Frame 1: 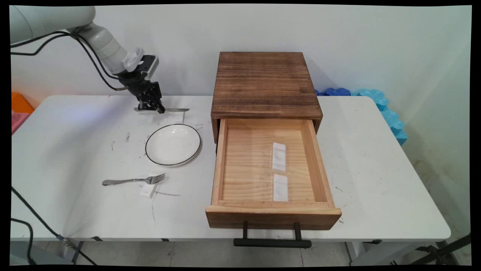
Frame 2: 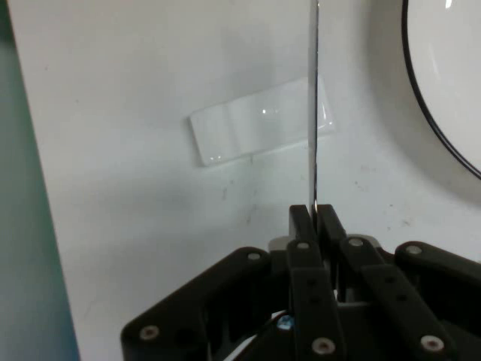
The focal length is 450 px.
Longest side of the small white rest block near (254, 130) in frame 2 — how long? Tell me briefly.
6.4 centimeters.
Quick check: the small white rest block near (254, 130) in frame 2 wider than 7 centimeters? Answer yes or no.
No
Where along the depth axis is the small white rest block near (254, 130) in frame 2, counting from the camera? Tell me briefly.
Close to 24.7 centimeters.
